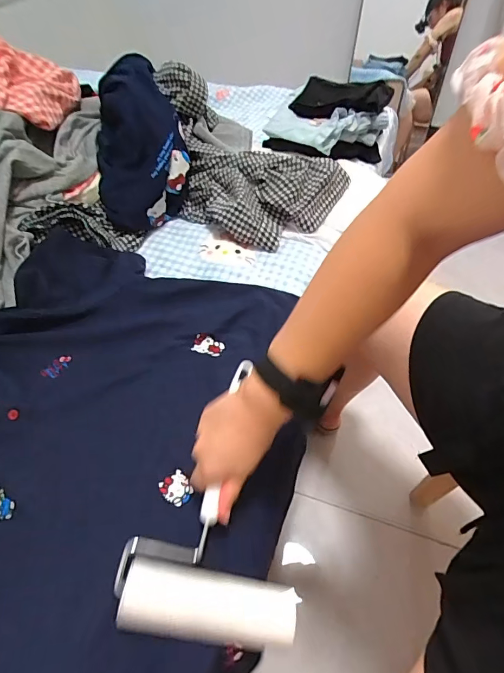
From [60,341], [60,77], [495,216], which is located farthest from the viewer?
[60,77]

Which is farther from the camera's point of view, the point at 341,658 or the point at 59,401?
the point at 341,658

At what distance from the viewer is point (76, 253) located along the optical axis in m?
0.675

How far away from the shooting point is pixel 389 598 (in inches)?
31.29

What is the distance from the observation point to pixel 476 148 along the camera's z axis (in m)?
0.237

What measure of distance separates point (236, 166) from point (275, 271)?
0.782 ft

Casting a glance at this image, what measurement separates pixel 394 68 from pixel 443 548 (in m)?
2.339

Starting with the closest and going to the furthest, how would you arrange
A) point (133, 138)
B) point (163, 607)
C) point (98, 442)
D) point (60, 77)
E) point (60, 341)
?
point (163, 607)
point (98, 442)
point (60, 341)
point (133, 138)
point (60, 77)

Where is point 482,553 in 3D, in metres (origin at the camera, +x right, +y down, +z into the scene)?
(0.229, 0.216, 0.403)

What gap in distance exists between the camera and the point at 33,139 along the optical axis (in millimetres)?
765

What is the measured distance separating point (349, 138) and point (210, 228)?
407 mm

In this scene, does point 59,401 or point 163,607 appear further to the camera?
point 59,401

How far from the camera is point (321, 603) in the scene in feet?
2.603

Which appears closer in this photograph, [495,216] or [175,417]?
[495,216]

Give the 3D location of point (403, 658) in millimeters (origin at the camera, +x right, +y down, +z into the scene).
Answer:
(274, 580, 731)

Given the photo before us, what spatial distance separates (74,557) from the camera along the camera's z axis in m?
0.428

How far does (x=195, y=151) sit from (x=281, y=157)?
0.553 feet

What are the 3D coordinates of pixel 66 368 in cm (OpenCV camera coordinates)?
(-25.6, 4.4, 55.9)

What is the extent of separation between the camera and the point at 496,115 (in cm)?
22.1

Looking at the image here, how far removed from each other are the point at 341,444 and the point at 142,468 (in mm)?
585

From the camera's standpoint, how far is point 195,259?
2.318ft

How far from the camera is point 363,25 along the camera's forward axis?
5.921ft

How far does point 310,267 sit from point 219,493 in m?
0.427
